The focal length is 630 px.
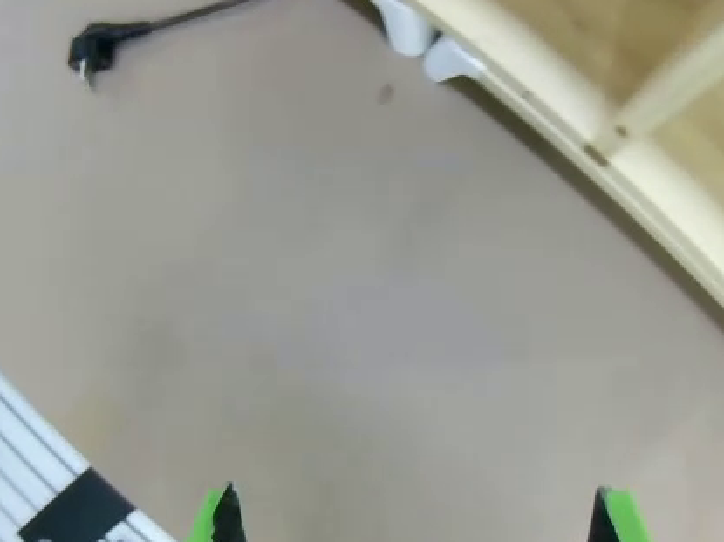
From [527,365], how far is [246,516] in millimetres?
233

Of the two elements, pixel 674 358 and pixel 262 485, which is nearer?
pixel 262 485

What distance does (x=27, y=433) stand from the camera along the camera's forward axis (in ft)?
1.802

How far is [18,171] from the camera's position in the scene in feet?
1.485

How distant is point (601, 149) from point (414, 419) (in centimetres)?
23.2

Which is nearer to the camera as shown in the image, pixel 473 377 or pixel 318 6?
pixel 473 377

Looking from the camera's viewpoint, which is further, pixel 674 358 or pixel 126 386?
pixel 674 358

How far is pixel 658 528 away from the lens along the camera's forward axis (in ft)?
1.439

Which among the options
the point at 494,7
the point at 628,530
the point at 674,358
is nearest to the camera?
the point at 628,530

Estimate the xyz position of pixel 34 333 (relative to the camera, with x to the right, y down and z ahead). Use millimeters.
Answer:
(-248, 43, 432)

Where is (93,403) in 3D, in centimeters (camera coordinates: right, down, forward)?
(-19.7, 9.3, 42.7)

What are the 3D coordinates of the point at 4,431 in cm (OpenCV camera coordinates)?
(-35.9, 15.2, 54.8)

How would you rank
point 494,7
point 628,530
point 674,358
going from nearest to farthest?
point 628,530
point 494,7
point 674,358

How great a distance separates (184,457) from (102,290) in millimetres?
137

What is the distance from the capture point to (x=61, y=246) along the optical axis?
1.461ft

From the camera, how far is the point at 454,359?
0.451 meters

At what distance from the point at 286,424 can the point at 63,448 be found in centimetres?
27.1

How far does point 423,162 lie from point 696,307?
255 millimetres

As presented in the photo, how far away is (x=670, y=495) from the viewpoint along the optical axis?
444 mm

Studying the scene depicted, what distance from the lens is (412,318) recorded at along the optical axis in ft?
1.490

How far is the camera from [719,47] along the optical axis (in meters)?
0.260

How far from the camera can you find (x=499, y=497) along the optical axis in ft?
1.429

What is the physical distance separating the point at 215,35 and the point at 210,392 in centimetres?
28.2
